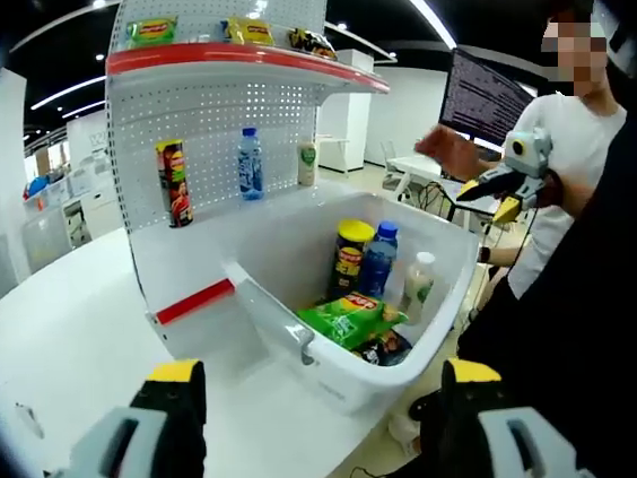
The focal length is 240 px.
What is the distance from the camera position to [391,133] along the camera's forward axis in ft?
14.924

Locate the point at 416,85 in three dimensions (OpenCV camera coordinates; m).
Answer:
(1.960, -3.170, 3.815)

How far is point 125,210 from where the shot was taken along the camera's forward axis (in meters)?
0.469

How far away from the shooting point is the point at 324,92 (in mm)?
739

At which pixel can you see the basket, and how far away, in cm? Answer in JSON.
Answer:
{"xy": [452, 304], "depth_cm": 25.2}

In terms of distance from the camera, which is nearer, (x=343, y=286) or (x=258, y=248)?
(x=258, y=248)

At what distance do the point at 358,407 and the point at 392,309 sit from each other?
0.192m

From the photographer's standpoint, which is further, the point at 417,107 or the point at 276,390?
the point at 417,107

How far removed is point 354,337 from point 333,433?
0.570ft

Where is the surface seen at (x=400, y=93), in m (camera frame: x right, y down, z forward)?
(1.684, -3.076, 4.090)

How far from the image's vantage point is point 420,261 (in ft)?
1.409

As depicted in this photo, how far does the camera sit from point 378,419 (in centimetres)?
31.0

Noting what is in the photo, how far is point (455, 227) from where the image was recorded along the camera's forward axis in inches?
17.56

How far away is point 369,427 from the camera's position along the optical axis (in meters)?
0.296

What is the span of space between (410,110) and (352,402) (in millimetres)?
5136

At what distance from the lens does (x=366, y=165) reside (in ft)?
17.050

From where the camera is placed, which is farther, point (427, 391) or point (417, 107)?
point (417, 107)

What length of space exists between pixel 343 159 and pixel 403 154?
1360mm
